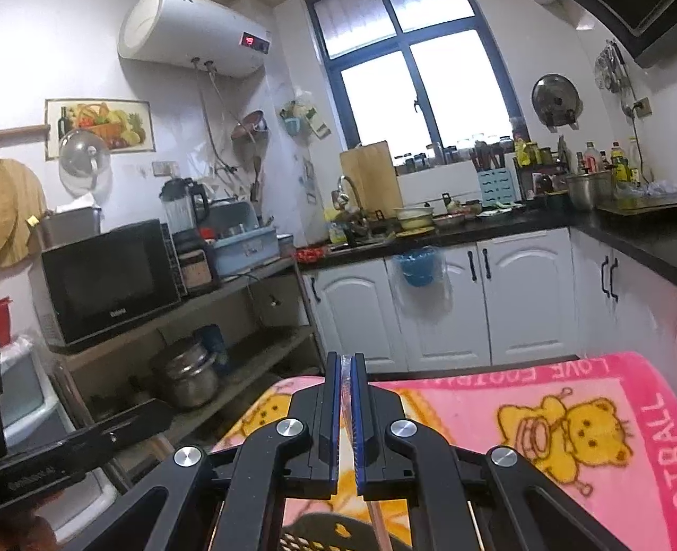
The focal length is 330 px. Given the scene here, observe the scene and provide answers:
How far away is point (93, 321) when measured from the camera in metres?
0.682

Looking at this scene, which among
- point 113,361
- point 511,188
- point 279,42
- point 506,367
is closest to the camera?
point 113,361

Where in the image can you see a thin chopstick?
(381, 524)

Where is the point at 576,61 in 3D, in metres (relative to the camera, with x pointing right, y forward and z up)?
(1.326, 1.155, 1.220)

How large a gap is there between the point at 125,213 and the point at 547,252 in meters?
1.741

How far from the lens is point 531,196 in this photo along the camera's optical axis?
1.452m

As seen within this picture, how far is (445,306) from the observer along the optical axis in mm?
1355

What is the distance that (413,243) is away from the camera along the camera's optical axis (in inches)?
52.47

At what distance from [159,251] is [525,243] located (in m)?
1.302

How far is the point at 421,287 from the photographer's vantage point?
1.374 m

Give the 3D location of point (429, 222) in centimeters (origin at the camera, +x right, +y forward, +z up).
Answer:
(45.7, 158.6, 26.6)

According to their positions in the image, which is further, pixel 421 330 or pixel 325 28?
pixel 325 28

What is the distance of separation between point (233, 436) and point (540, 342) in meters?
1.272

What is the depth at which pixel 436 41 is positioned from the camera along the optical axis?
1602 mm

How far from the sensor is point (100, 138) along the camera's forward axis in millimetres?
974

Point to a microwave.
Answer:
(109, 280)

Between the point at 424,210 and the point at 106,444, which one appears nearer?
the point at 106,444

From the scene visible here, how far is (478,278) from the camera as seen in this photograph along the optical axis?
1.261 m

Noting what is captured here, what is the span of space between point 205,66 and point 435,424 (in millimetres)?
1861
